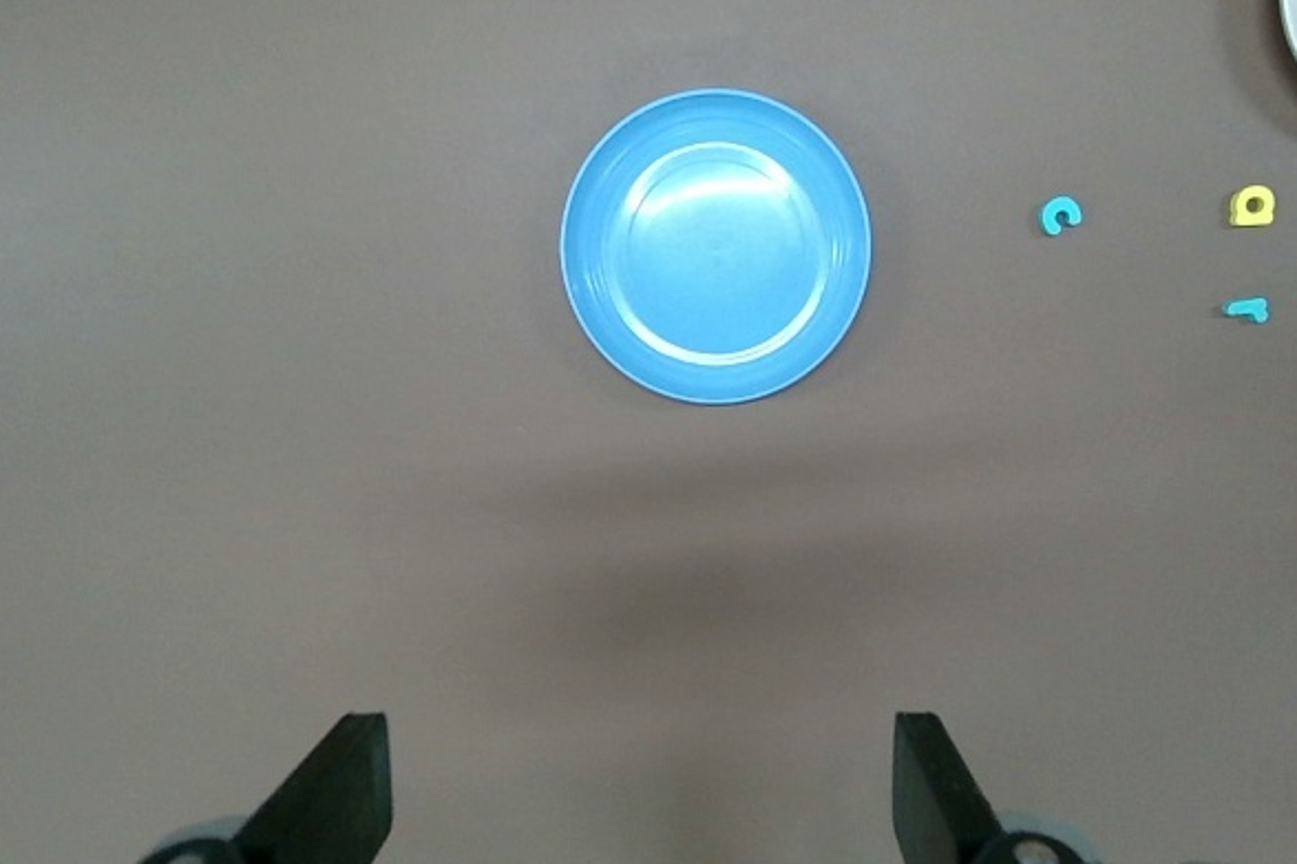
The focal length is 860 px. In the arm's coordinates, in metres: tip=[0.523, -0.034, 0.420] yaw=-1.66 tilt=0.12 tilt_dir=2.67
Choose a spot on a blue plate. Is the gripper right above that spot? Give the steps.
Blue plate: at (716, 246)
Spot straight below the gripper: (710, 379)
Error right in the picture ~ 0.005 m
Error up in the picture ~ 0.087 m
Picture right, in the arm's axes = (cos(yaw), sin(yaw)) = (cos(-1.66), sin(-1.66)) = (-0.089, -0.996)
Picture up, in the arm's axes = (-sin(yaw), cos(yaw)) = (0.996, -0.089)
Move = error right * picture right + error up * picture up = 0.005 * (-0.089, -0.996) + 0.087 * (0.996, -0.089) = (0.086, -0.013) m
Goal = tip + move = (0.523, -0.034) + (0.086, -0.013) = (0.609, -0.047) m
Length of the move = sqrt(0.086**2 + (-0.013)**2) = 0.087 m
Lined up (within 0.02 m)? 0.087 >= 0.02, so no
